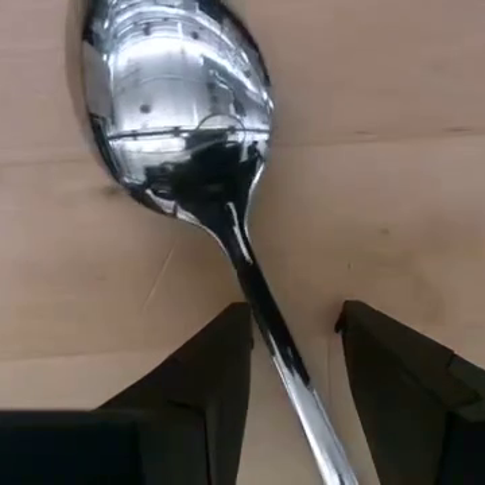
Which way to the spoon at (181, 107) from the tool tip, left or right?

left

